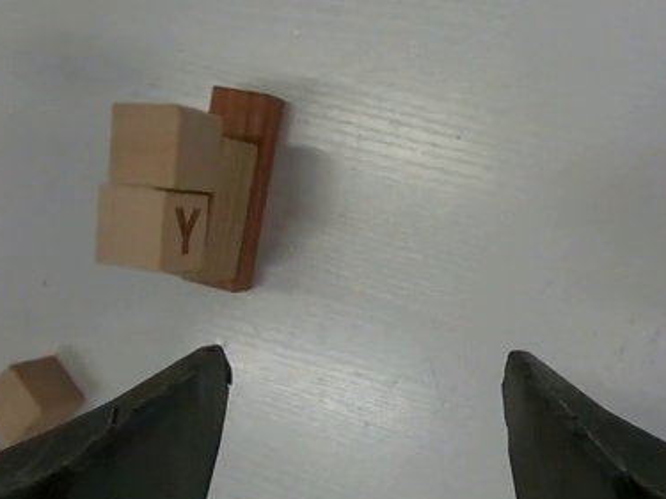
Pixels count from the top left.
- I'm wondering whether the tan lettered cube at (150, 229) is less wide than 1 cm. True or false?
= false
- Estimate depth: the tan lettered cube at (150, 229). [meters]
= 0.254
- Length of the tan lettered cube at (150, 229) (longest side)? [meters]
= 0.041
